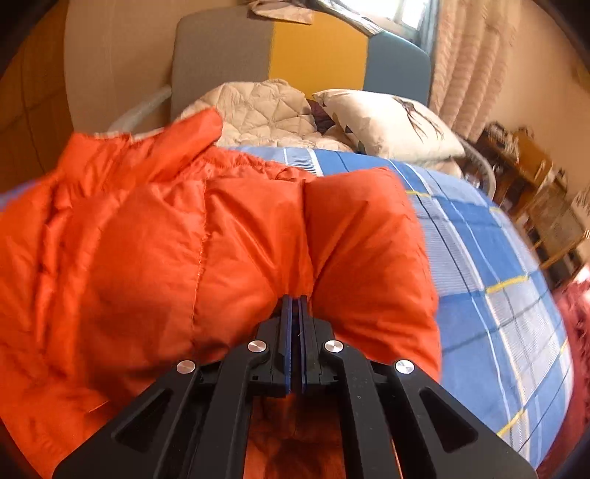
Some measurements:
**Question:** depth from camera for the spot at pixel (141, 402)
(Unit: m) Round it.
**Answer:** 0.04 m.

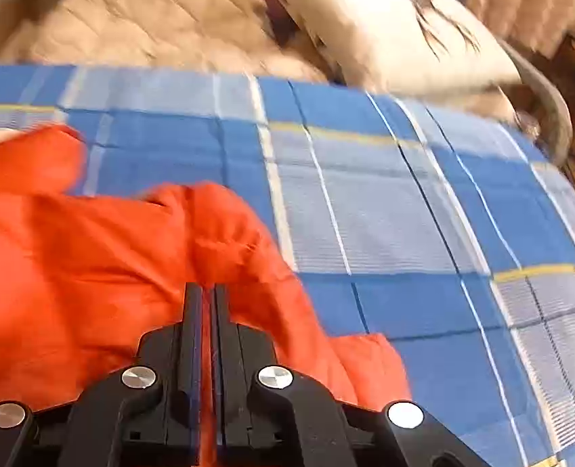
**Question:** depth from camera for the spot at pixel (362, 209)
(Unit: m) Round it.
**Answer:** 0.32 m.

